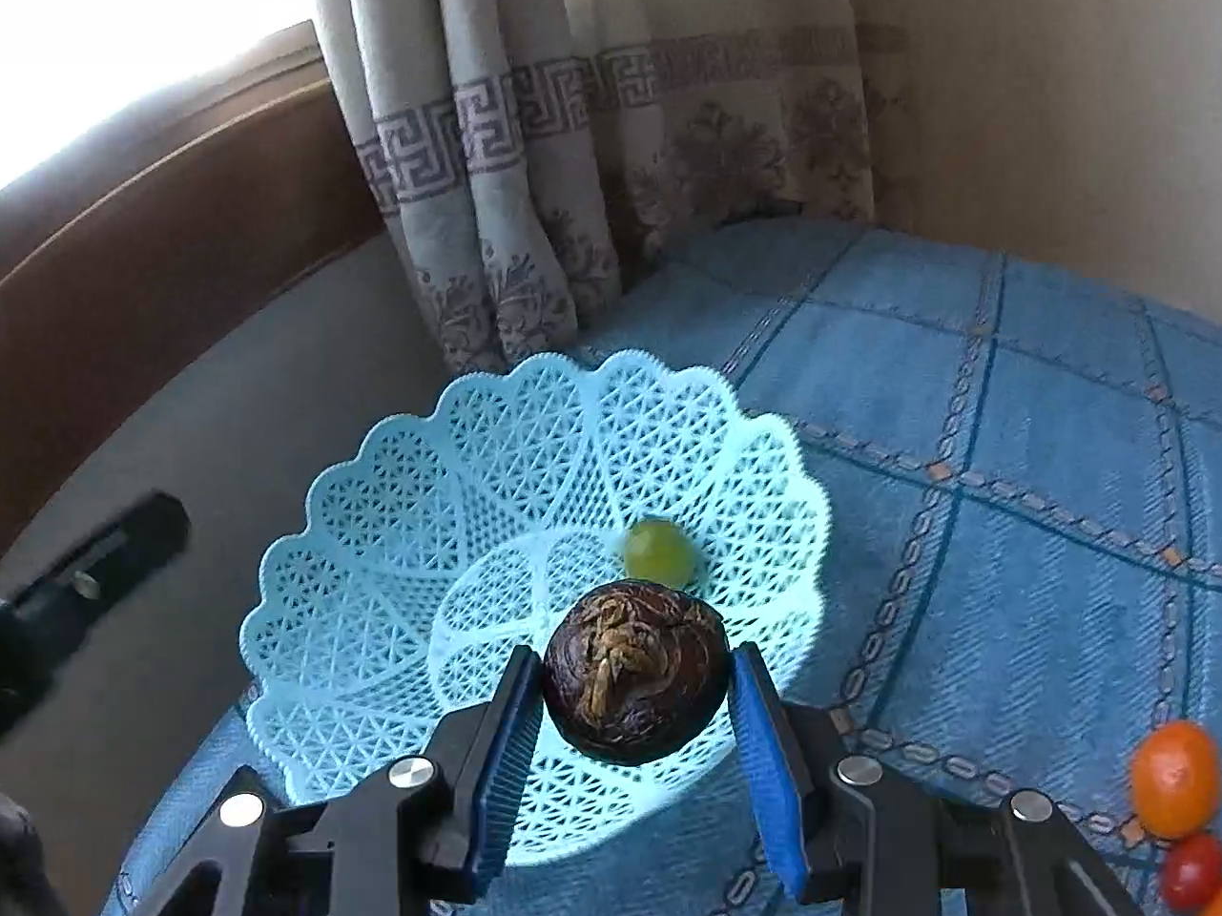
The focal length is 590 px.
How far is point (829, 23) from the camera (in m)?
0.468
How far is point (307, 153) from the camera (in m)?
0.261
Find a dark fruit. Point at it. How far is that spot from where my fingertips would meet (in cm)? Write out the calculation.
Where the fingertips would meet: at (640, 673), depth ≈ 12.9 cm
Dark fruit: at (636, 680), depth ≈ 9.9 cm
Forward = object depth - fingertip depth = 9.9 - 12.9 = -3.0 cm
Right of the fingertips ≈ -0.1 cm
Down from the fingertips ≈ -0.7 cm
Distance = sqrt(forward^2 + right^2 + down^2) = sqrt((-3.0)^2 + (-0.1)^2 + (-0.7)^2) = 3.1 cm
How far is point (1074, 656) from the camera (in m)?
0.172
